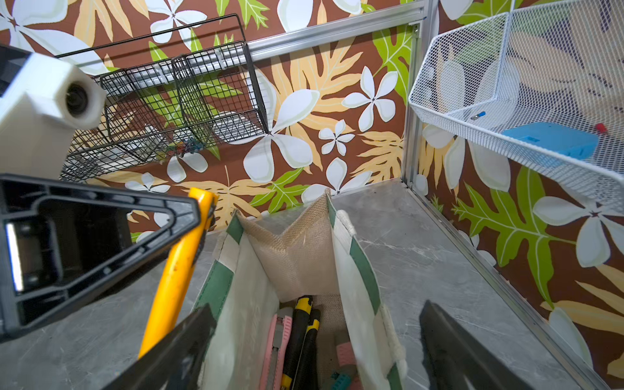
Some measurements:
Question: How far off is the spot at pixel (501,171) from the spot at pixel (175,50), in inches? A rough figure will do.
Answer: 25

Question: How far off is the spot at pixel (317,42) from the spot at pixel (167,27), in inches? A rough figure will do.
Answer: 11

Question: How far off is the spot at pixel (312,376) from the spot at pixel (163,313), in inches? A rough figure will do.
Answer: 12

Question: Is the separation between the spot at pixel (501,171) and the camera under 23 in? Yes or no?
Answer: yes

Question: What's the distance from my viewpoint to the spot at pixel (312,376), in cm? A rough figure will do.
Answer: 33

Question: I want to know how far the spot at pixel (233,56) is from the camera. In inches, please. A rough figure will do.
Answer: 16

